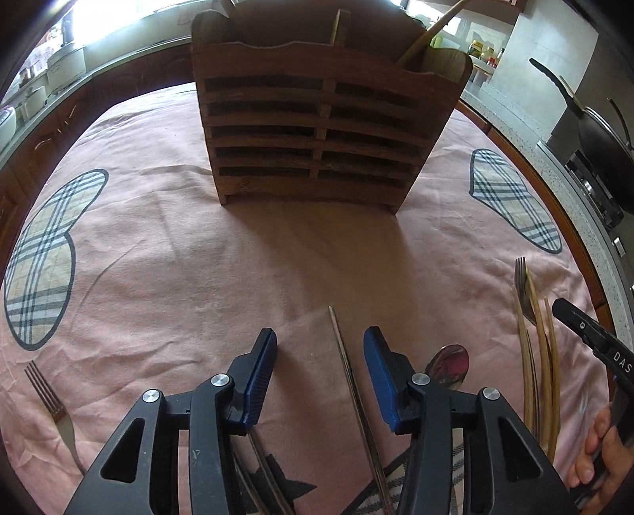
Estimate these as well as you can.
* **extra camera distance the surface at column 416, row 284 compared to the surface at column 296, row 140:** 28 mm
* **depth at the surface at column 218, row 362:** 113 mm
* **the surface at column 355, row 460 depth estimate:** 98 mm
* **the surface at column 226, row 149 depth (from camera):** 128 mm
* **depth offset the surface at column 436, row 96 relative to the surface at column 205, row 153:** -92 mm
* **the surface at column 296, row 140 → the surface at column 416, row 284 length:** 119 mm
